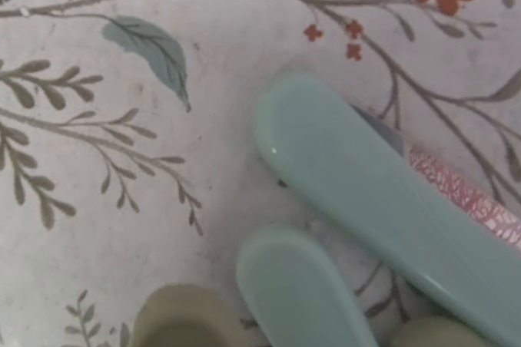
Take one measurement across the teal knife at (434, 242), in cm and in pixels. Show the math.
True size: about 2.0 cm
Edges: (406, 279), (460, 210)
Size in pixels = sqrt((460 - 406)^2 + (279 - 210)^2) = 88 px
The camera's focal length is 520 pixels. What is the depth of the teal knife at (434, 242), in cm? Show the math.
Depth = focal length * true size / size in pixels = 520 * 2.0 / 88 = 11.8 cm
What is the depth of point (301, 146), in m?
0.120
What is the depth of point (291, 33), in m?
0.128
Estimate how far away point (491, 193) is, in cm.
12.7
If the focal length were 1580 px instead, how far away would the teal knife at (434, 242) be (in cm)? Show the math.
Depth = focal length * true size / size in pixels = 1580 * 2.0 / 88 = 35.9 cm
